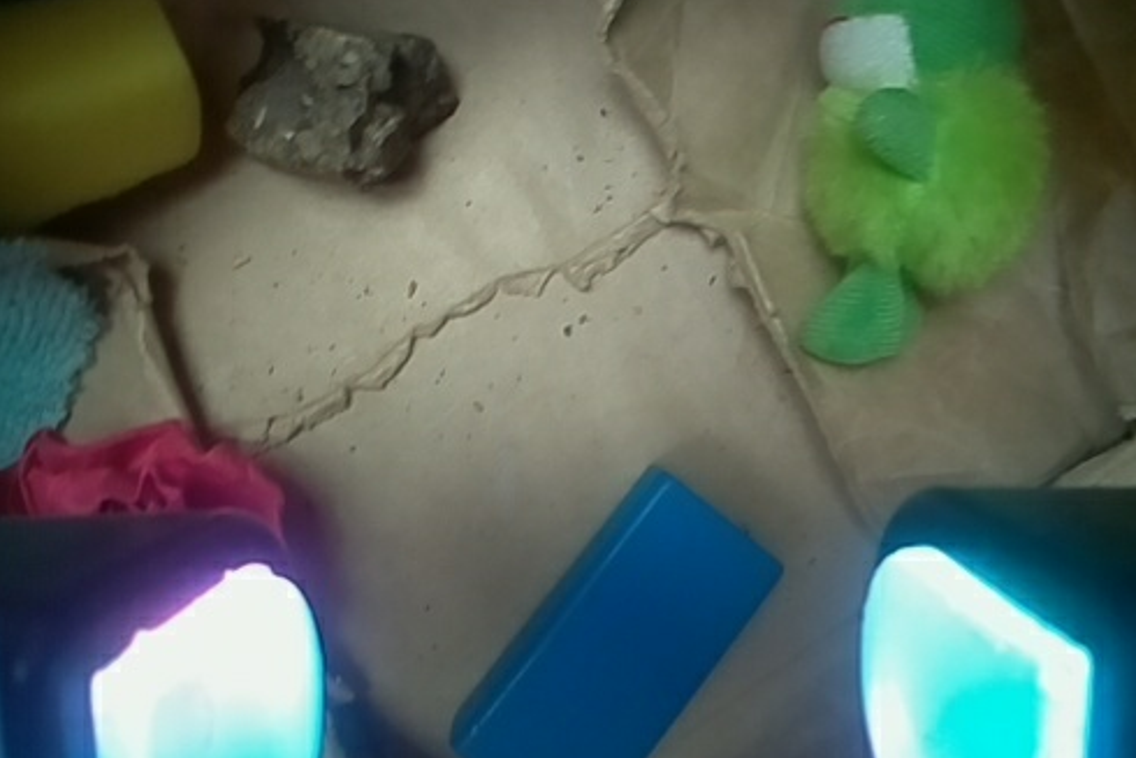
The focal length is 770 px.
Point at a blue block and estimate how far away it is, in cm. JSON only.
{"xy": [610, 659], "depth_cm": 14.1}
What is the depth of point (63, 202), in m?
0.132
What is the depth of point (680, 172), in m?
0.149
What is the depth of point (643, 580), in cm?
14.2
